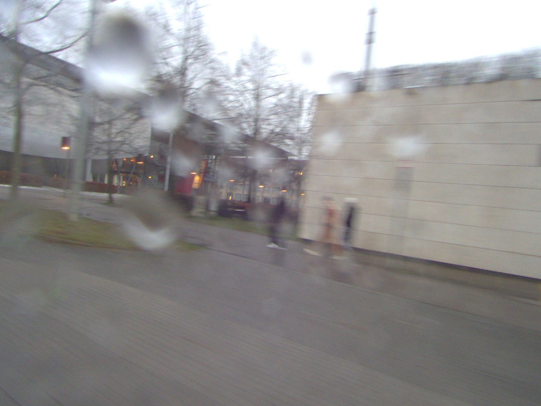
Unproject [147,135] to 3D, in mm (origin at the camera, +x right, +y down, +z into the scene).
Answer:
(-7605, -4019, 20752)

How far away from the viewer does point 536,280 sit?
30.2ft

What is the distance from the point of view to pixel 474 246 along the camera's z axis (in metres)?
9.99

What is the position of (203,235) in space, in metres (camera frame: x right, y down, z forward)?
(-2.34, 1.10, 11.64)

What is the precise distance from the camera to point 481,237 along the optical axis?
992cm

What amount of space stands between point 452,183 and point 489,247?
2.06 metres

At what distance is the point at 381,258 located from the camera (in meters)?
10.9

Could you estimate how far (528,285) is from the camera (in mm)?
8781

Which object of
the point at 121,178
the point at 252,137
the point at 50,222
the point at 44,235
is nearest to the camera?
the point at 44,235

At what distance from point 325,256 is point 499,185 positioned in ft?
17.9

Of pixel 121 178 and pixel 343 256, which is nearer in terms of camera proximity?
pixel 343 256

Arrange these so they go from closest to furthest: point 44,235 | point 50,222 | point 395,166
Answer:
point 44,235, point 50,222, point 395,166

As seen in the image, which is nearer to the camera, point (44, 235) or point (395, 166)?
point (44, 235)

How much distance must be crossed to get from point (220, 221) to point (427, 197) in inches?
422

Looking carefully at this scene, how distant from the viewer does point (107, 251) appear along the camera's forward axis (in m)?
7.11

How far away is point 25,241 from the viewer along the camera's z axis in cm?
713

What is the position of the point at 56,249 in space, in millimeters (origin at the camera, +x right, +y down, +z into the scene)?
(-4296, 909, 6682)

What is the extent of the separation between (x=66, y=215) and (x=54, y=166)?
6226 centimetres

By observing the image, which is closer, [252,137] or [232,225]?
[232,225]

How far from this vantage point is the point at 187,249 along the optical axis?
8.20m

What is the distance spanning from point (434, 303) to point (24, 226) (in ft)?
38.5

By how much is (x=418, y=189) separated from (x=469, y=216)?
166 centimetres

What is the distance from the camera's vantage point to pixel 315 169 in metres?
12.8
